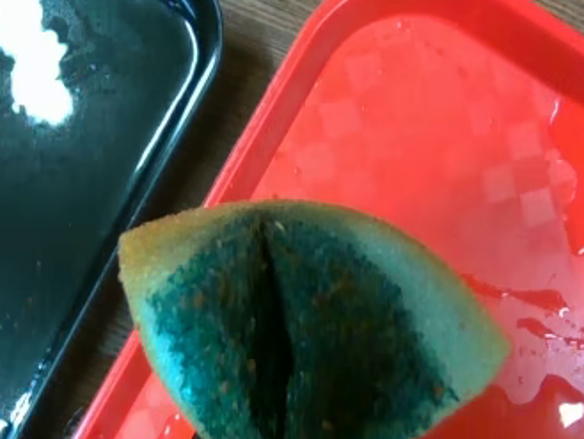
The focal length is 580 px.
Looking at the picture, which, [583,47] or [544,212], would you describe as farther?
[544,212]

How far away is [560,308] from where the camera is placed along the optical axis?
21.7cm

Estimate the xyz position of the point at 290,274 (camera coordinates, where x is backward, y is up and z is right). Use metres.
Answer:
(-0.069, -0.006, 0.000)

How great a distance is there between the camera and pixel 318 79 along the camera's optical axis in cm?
19.5

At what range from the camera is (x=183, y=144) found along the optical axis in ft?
0.643

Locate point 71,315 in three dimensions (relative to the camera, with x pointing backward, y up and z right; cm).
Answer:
(-20.0, -3.3, -7.6)

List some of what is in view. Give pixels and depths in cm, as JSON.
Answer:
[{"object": "green sponge", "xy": [306, 329], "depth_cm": 6.8}]

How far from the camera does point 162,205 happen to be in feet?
0.651

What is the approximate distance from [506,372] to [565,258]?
48 millimetres

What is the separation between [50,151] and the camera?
190 millimetres

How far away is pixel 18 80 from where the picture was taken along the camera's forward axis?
7.32 inches

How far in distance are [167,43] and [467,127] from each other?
0.107 meters

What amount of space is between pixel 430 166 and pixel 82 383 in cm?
14.5

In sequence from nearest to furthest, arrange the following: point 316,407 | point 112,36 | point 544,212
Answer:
point 316,407
point 112,36
point 544,212

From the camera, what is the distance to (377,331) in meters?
0.069

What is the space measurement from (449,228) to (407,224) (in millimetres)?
16

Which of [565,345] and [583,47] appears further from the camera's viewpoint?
[565,345]

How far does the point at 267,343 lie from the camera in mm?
68
